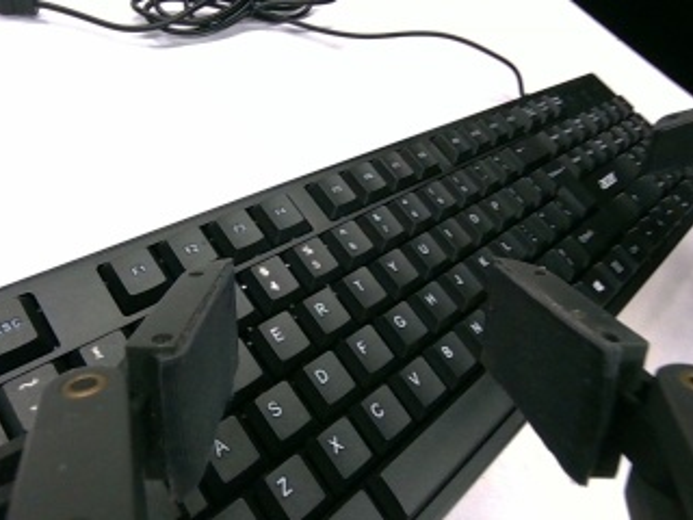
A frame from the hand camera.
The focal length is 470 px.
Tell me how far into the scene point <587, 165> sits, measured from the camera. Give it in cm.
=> 28.5
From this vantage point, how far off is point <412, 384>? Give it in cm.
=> 16.0
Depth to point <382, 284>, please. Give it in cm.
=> 18.2
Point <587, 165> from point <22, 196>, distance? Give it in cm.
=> 29.0
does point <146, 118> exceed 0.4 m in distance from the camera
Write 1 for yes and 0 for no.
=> 0
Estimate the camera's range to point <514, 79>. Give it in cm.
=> 36.0
